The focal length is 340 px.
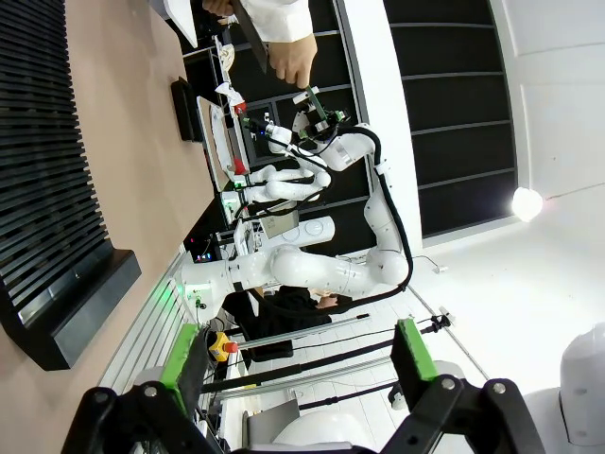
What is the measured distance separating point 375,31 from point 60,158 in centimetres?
514.2

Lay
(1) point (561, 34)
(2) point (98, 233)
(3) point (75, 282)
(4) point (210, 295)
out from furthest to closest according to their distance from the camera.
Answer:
(1) point (561, 34) > (4) point (210, 295) > (2) point (98, 233) > (3) point (75, 282)

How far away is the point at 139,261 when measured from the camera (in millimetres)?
452

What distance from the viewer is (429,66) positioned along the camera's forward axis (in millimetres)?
4804

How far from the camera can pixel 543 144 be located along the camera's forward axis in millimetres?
4648

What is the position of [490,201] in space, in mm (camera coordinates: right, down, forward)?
(3465, -557, 5662)

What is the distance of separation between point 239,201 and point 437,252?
13.791 ft

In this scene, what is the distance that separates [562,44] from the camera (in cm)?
335.3

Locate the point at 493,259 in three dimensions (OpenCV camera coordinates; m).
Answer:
(2.946, 0.421, 4.698)

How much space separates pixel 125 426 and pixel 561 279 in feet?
16.747

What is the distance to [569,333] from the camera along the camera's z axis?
110.92 inches

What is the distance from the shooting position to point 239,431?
99.9 cm

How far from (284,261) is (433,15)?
5490 mm

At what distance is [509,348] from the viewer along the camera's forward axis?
3.023 metres

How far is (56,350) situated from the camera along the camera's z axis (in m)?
0.173

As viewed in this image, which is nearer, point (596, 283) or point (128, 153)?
point (128, 153)

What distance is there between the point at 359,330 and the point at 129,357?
12.638ft

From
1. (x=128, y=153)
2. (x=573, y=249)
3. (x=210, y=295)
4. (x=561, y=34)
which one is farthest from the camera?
(x=573, y=249)

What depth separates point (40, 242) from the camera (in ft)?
0.696

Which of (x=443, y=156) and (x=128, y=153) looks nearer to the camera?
(x=128, y=153)

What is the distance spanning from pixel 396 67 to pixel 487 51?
6.499 feet

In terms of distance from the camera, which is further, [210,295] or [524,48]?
[524,48]

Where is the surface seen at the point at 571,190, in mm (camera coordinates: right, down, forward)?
(4295, -663, 4245)
